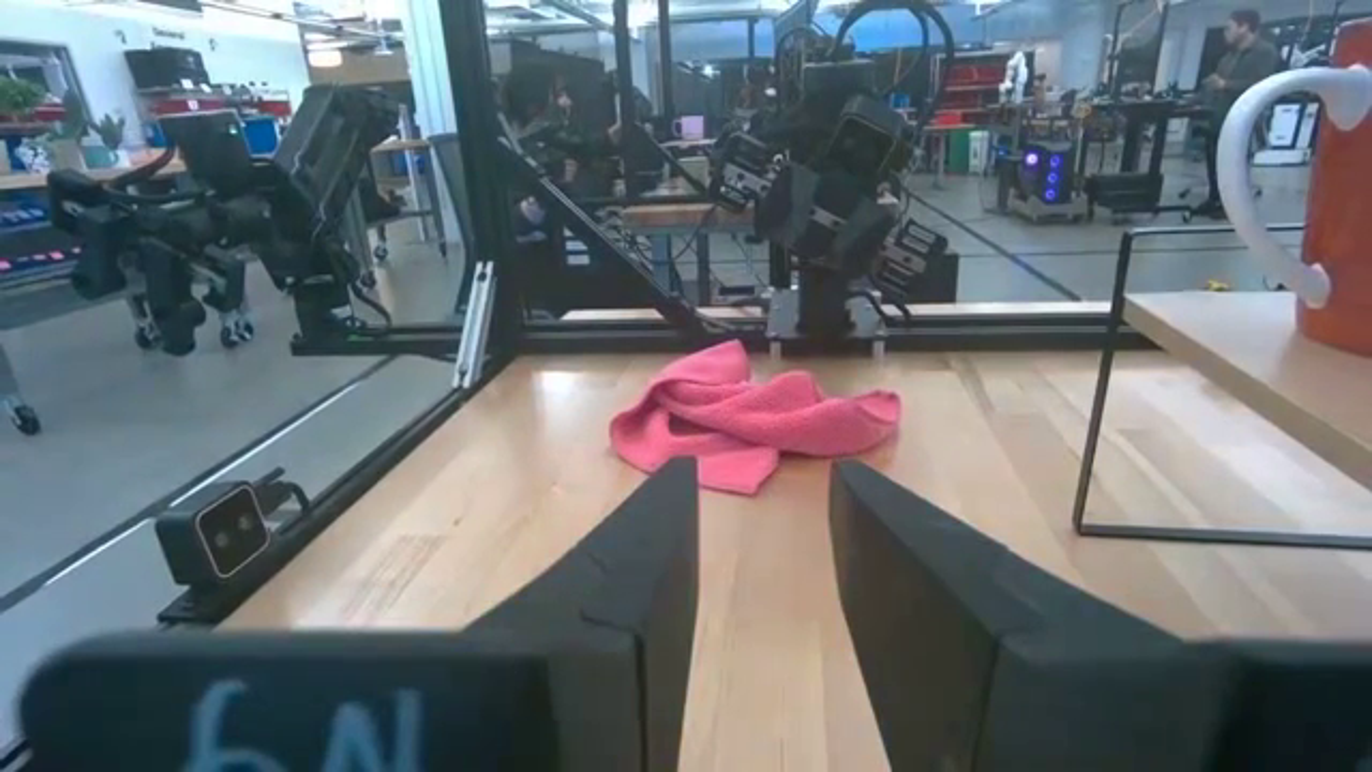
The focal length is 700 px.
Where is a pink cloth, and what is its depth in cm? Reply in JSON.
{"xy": [721, 419], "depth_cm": 56.2}
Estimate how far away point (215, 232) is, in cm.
78.3
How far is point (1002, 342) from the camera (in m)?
0.750
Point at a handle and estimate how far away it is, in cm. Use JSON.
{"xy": [1293, 269], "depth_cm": 27.5}
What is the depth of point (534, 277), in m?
0.839
